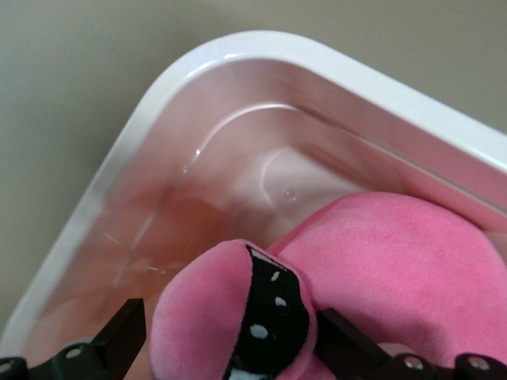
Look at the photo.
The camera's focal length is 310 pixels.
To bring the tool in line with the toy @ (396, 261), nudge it right.
